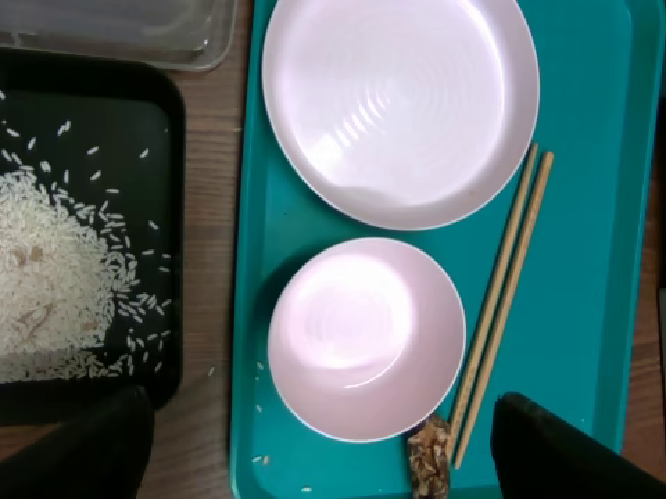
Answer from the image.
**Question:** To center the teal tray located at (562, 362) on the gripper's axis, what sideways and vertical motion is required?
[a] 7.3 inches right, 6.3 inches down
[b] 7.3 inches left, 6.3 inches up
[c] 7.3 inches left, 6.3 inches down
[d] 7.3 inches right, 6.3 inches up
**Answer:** [a]

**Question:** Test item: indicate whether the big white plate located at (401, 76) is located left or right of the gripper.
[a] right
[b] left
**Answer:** [a]

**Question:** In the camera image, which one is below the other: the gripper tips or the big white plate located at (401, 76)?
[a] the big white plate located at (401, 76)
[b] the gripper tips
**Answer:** [b]

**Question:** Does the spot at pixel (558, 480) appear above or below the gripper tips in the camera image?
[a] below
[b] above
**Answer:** [a]

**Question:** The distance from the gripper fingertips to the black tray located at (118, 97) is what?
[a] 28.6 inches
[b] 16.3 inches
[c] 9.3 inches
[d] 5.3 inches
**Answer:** [c]

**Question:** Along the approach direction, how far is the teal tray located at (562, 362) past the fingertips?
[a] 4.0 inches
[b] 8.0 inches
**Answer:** [b]

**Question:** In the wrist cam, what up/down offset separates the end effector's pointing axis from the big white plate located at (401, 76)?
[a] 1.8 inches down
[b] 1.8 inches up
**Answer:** [b]

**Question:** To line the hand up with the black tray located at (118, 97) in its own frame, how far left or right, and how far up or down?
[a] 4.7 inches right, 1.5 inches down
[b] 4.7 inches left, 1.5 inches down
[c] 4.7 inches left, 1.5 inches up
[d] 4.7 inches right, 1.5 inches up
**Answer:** [c]

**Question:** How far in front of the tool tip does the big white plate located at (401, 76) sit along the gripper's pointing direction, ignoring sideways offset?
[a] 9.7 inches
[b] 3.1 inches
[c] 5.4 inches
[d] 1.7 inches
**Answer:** [a]

